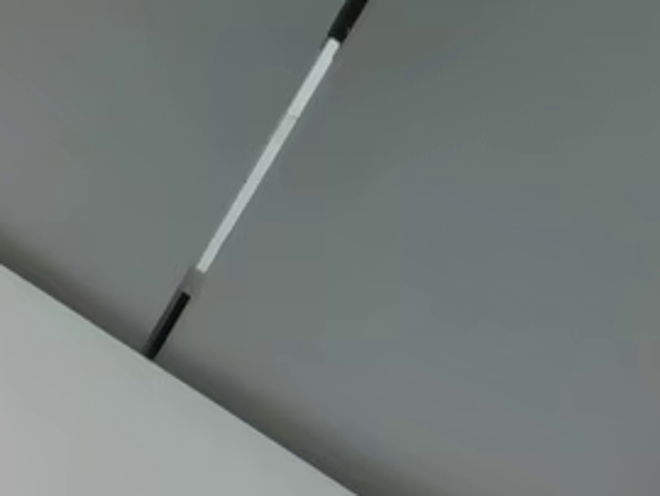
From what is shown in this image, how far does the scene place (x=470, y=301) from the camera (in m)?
0.62

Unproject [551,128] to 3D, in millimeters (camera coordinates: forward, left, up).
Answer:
(570, -85, 46)

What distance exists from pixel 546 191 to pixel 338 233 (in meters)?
0.09

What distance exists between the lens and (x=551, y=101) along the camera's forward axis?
0.56 metres

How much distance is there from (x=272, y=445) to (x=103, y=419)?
0.08 meters

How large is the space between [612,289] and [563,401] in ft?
0.21

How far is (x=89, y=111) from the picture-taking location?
63.1 cm

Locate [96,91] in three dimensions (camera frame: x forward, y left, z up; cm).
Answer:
(62.5, 9.7, 6.6)

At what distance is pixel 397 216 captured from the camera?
24.14 inches

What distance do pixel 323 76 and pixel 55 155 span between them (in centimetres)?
13.3

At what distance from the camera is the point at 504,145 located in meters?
0.58

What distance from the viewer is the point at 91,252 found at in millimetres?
668

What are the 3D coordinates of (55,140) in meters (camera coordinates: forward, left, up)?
(0.645, 0.118, 0.046)

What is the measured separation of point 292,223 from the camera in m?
0.63

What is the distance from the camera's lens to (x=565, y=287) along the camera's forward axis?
60.7 cm

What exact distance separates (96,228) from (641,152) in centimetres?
24.3

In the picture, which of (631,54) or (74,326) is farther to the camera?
(74,326)

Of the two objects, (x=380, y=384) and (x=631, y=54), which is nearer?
(x=631, y=54)

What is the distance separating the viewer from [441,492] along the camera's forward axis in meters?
0.68

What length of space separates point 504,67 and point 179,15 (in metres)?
0.13
